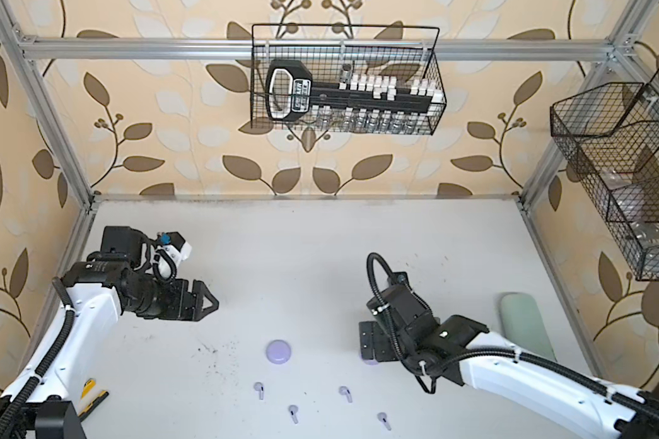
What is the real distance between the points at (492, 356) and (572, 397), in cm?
9.3
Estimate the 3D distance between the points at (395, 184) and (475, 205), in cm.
21.8
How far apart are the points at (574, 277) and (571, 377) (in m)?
0.71
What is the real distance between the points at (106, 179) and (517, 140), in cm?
104.1
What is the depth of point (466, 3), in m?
0.88
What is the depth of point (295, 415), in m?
0.87
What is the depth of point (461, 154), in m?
1.16
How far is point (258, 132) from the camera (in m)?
1.11
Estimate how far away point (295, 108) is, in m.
0.88
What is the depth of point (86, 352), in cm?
51.3
